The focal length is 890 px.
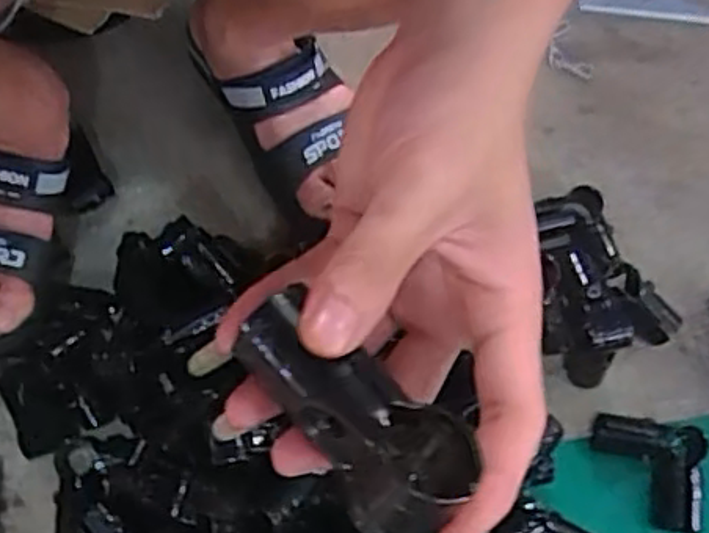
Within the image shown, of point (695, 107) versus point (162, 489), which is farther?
point (695, 107)

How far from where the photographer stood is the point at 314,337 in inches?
10.08

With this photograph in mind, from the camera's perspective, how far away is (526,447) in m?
0.271

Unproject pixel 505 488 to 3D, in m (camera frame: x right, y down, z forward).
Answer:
(0.045, 0.065, 0.265)

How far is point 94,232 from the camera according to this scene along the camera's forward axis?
0.751 metres

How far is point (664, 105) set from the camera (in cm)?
87.2

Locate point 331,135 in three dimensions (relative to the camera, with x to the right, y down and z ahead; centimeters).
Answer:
(-1.9, -11.0, 75.0)

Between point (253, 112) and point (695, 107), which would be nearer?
point (253, 112)

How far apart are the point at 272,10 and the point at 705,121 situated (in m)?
0.462

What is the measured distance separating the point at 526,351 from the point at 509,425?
25 millimetres

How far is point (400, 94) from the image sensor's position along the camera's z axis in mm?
294

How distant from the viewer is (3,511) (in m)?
0.666

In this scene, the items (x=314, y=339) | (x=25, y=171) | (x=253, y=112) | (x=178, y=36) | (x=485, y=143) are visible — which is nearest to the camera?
(x=314, y=339)

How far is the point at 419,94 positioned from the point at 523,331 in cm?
8.3

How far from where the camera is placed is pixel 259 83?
2.411ft

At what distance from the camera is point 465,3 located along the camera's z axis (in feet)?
1.011

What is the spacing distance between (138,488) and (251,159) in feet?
1.041

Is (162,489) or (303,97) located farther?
(303,97)

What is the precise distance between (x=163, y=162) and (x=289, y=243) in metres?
0.144

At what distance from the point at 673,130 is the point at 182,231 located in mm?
467

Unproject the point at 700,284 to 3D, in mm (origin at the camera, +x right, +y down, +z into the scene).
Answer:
(292, 15, 768)

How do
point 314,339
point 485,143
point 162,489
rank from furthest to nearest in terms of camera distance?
point 162,489 > point 485,143 > point 314,339

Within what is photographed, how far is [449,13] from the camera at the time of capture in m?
0.310
